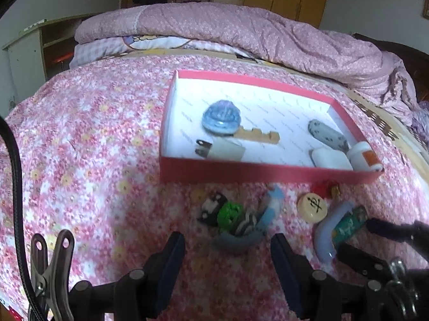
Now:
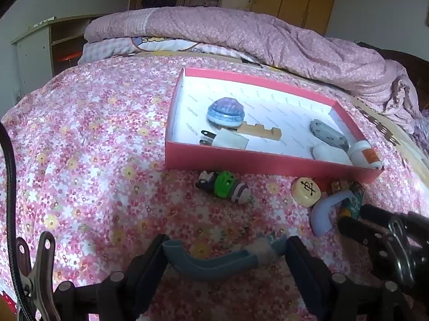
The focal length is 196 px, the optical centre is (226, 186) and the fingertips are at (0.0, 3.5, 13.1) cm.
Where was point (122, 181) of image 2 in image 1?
[118, 197]
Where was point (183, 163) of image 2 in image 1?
[179, 177]
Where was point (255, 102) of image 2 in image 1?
[251, 103]
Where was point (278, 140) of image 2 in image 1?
[276, 144]
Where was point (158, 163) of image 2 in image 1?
[154, 176]
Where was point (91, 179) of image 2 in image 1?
[87, 195]
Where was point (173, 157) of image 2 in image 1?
[168, 171]
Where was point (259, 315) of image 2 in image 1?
out of view
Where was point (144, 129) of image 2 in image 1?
[137, 139]
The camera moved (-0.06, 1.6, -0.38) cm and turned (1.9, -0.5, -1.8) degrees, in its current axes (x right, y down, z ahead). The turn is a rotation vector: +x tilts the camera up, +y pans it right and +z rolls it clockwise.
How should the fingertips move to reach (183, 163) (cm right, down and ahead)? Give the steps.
Same point in image 1: (179, 177)
Lens distortion: small
Corrected for the turn = (179, 177) rotated by (-1.9, 0.5, 1.8) degrees = (181, 182)
Shift in y = 182 − 163 = 19 px
Pixels from centre = 182 − 186 = -4 px
Depth = (focal length × move down − pixels from centre × move ahead) ÷ shift = (196 × 1.6 − (-4) × (-0.38)) ÷ 19 = (313.6 − 1.52) ÷ 19 = 312.08 ÷ 19 = 16.4 cm
Right of the camera = (x − centre x) × depth ÷ focal length = (183 − 226) × 16.4 ÷ 196 = -3.6 cm
Down from the camera = (y − centre y) × depth ÷ focal length = (163 − 186) × 16.4 ÷ 196 = -1.9 cm
From the fingertips = (right, down, depth) − fingertips = (-3.6, -1.9, 16.4) − (0.0, 3.5, 13.1) = (-3.6, -5.4, 3.3) cm
If I closed now, would that point be between the fingertips? no
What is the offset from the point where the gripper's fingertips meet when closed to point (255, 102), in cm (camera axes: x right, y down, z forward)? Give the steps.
Same point in image 1: (251, 103)
Lens distortion: small
Corrected for the turn = (251, 103) rotated by (-1.9, 0.5, 1.8) degrees = (255, 111)
Shift in y = 111 − 102 = 9 px, too small to triangulate
Estimated depth ≈ 27.6 cm
Right of the camera ≈ 4.4 cm
Down from the camera ≈ -12.8 cm
From the fingertips = (right, down, depth) − fingertips = (4.4, -12.8, 27.6) − (0.0, 3.5, 13.1) = (4.4, -16.3, 14.5) cm
If I closed now, would that point be between the fingertips? no
